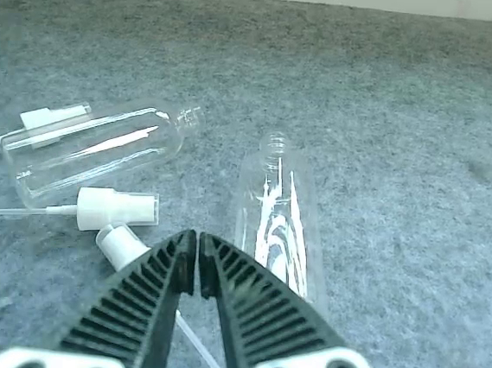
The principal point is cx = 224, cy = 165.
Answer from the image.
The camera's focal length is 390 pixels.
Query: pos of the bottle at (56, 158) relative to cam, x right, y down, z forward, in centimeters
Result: (-10.5, -0.4, 24.5)
